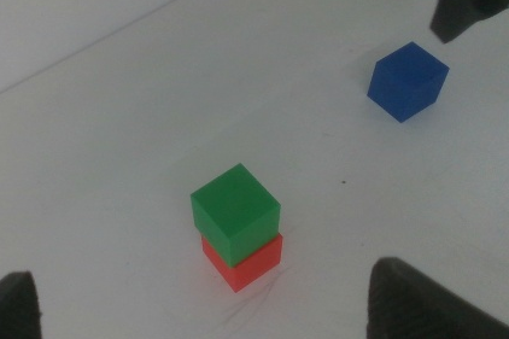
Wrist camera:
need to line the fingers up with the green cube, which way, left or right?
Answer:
Right.
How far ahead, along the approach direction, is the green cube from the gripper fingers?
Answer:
Around 26.7 centimetres forward.
